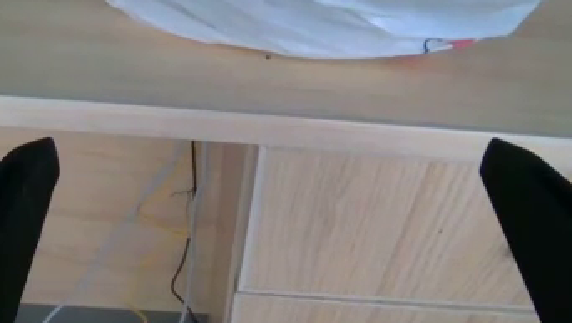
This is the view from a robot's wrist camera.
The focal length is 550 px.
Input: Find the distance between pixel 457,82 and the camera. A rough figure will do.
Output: Somewhere near 32 centimetres.
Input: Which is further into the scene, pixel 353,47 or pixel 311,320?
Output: Pixel 311,320, it's more distant.
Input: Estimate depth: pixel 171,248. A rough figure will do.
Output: 102 centimetres.
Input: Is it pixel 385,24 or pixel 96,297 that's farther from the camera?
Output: That would be pixel 96,297.
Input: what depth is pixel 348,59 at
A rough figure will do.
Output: It's 32 centimetres away.
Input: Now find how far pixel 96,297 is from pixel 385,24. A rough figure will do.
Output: Roughly 104 centimetres.
